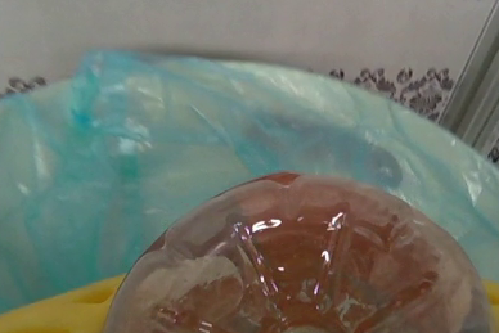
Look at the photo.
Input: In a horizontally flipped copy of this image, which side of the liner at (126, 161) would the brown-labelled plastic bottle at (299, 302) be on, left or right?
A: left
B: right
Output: A
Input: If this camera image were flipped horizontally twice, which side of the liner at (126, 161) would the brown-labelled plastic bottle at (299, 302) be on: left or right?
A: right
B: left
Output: A
